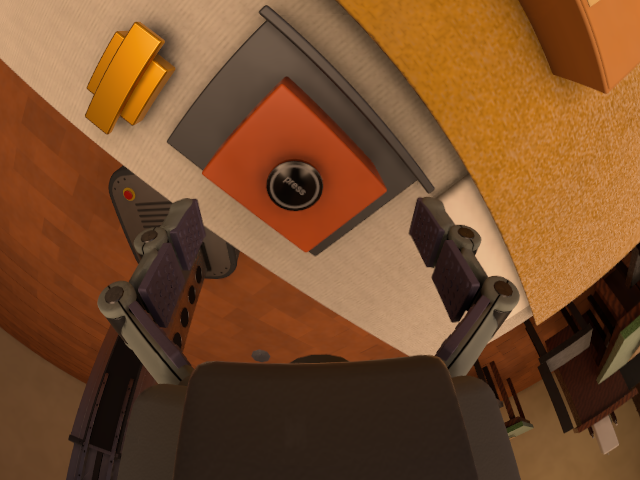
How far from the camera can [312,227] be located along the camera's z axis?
208 millimetres

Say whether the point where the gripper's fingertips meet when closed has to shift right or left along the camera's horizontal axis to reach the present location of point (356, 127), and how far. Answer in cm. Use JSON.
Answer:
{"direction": "right", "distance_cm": 3.4}

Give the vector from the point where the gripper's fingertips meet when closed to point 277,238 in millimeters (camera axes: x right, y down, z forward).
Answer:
(-36, 11, 144)

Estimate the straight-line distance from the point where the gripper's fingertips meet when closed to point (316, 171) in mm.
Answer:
43

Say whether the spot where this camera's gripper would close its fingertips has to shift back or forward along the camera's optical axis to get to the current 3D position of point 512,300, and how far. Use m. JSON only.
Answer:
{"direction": "back", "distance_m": 0.058}

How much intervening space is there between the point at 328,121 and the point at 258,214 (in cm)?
8.0

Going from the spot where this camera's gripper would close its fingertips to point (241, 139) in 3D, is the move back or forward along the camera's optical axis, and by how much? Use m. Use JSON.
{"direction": "forward", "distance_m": 0.025}

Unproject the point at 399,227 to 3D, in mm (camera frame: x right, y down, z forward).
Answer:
(80, -13, 282)

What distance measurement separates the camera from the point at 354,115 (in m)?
0.20

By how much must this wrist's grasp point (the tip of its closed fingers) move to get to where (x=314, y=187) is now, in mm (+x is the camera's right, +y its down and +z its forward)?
(3, -20, 38)

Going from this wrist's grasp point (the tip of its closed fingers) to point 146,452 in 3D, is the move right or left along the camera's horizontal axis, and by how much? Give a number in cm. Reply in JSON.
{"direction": "left", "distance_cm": 2.4}

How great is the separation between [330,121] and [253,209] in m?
0.08

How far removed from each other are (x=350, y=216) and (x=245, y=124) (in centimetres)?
9.6

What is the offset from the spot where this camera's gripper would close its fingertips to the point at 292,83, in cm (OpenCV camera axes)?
(-1.2, -9.2, 3.4)

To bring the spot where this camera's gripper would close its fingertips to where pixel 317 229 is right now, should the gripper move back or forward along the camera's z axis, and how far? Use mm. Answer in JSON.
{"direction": "forward", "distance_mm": 70}

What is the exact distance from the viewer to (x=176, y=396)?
4.4 cm

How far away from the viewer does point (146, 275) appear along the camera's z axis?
8.8 centimetres

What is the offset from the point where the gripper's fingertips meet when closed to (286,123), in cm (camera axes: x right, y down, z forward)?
(-1.4, -5.6, 2.0)

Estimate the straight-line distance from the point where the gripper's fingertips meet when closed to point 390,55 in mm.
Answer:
120

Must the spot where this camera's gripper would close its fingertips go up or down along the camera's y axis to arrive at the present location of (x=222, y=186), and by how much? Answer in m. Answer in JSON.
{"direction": "up", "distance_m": 0.023}
